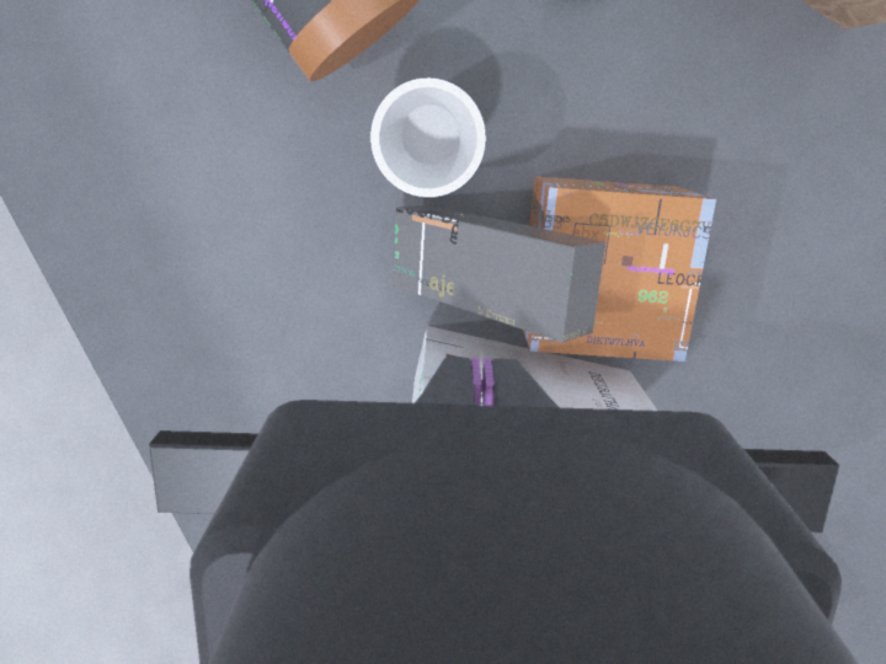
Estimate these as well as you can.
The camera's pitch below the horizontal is 72 deg.
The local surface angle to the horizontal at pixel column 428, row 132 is 0 deg.
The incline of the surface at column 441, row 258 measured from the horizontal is 45 deg.
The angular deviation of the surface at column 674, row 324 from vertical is 90 deg.
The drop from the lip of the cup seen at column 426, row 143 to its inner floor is 45 millimetres.
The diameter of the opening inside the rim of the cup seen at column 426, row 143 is 45 millimetres.
